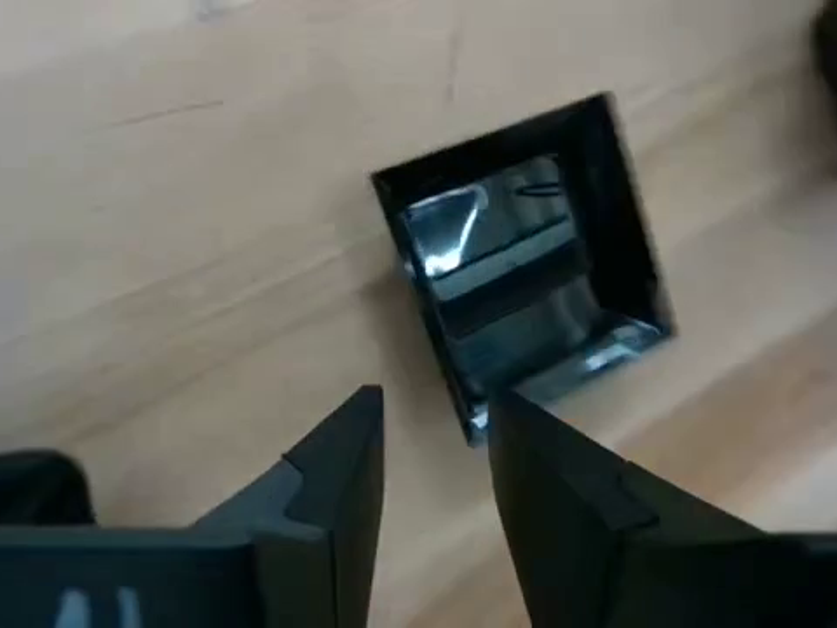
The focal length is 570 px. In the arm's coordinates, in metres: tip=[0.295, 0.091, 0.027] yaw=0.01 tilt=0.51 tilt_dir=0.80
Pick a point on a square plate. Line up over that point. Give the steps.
Square plate: pixel (520, 262)
Spot straight below the gripper: (402, 402)
Error right in the image ≈ 0.027 m
Error up in the image ≈ 0.033 m
Image right, in the arm's axes = (cos(yaw), sin(yaw)) = (cos(0.01), sin(0.01)) = (1.000, 0.010)
Image up, in the arm's axes = (-sin(yaw), cos(yaw)) = (-0.010, 1.000)
Move = error right * image right + error up * image up = 0.027 * (1.000, 0.010) + 0.033 * (-0.010, 1.000) = (0.027, 0.033) m
Goal = tip + move = (0.295, 0.091) + (0.027, 0.033) = (0.322, 0.124) m
Distance to move = sqrt(0.027^2 + 0.033^2) = 0.043 m
Lined up to begin with (within 0.02 m)? 0.043 >= 0.02, so no
